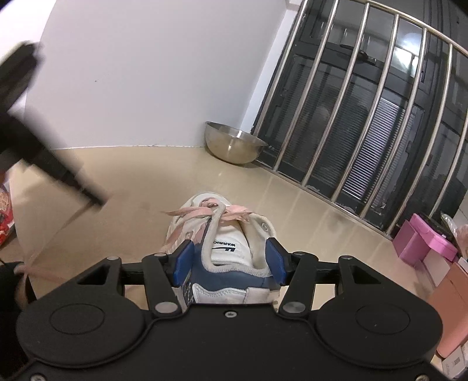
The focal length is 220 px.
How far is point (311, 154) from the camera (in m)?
0.783
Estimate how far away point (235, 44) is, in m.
0.626
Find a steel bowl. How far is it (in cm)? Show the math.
Position in the image: (233, 146)
Endpoints: (204, 135), (258, 155)
Apparent span = √((258 − 204)² + (155 − 135)²) = 58 px
True span ≈ 19.9 cm
Distance = focal length × true span / apparent span = 220 × 19.9 / 58 = 75.5 cm
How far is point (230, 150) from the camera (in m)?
0.707
